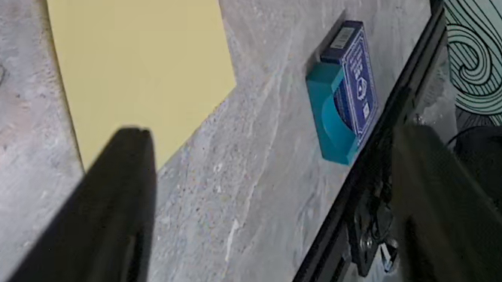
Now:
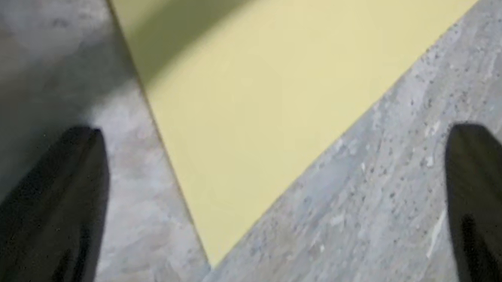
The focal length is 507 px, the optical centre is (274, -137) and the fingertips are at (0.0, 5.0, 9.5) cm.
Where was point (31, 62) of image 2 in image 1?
[32, 112]
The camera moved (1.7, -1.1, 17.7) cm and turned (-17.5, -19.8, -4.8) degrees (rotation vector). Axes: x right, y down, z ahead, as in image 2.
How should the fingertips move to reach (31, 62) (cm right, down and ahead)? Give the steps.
Same point in image 1: (32, 112)
Lens distortion: small
With the camera's turn undone = (32, 112) rotated by (17.5, 19.8, 4.8) degrees = (225, -85)
Disparity in x = 225 - 31 = 194 px
Pixels from centre = 225 - 274 = -49 px
Depth = (focal length × move right - pixels from centre × move ahead) / disparity = (507 × 1.7 - (-49) × 17.7) / 194 = (861.9 - (-867.3)) / 194 = 1729.2 / 194 = 8.9 cm
Right of the camera ≈ -4.3 cm
Down from the camera ≈ 3.3 cm
Offset = (right, down, depth) - fingertips = (-4.3, 3.3, 8.9) - (0.0, 5.0, 9.5) = (-4.3, -1.7, -0.6) cm
Between the fingers? no
